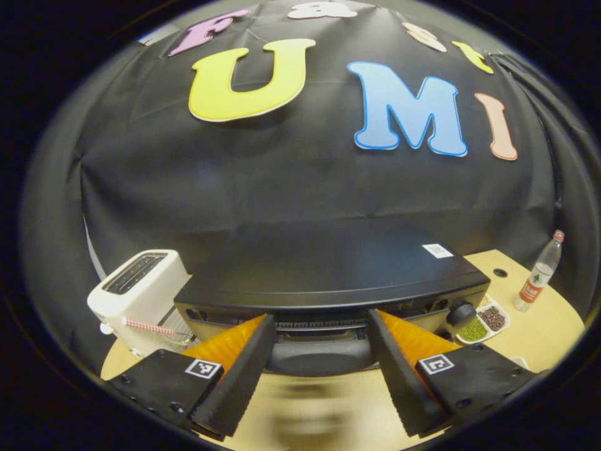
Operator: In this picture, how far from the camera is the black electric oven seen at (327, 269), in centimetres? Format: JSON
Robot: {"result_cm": 20.7}
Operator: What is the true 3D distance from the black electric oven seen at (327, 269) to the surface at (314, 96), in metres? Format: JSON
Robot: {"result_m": 0.425}
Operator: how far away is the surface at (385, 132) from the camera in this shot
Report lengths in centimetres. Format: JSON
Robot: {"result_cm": 39.5}
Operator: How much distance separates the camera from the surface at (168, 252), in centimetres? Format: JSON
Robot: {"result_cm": 33.9}
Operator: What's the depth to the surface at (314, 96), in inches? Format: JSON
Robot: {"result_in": 14.7}
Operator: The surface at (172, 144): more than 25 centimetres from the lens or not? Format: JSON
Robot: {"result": true}
